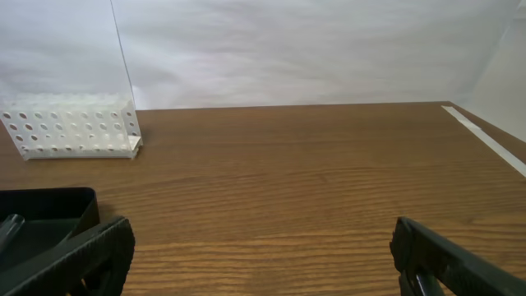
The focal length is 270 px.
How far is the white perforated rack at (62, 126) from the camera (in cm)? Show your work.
Real size ~ 10.3 cm
Edges: (70, 94), (71, 157)
Size in the image = sqrt((71 - 70)**2 + (157 - 94)**2) = 63 px
Depth = focal length * real size / size in the image = 270 * 10.3 / 63 = 44.1 cm
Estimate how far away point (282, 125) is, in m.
0.55
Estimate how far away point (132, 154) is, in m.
0.44
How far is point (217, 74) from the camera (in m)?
0.58
